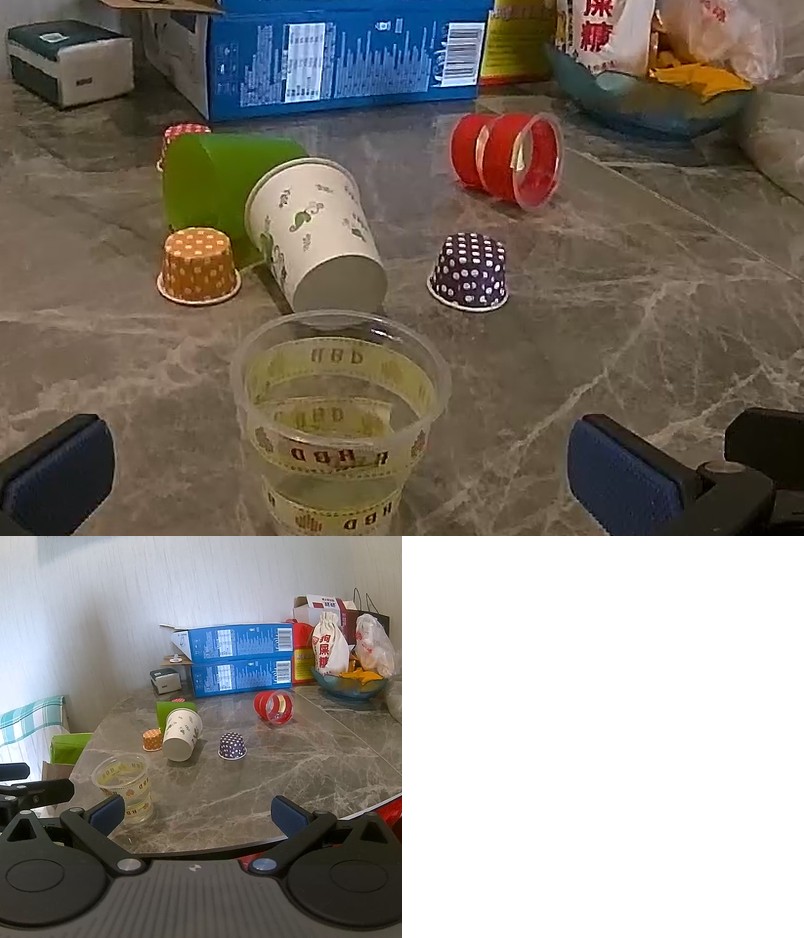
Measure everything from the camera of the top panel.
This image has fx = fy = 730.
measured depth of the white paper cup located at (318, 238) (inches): 15.1
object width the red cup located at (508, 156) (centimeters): 8.9
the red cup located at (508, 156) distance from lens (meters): 0.518
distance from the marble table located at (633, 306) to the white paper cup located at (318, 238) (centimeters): 21.6
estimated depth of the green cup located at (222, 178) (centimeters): 42.9
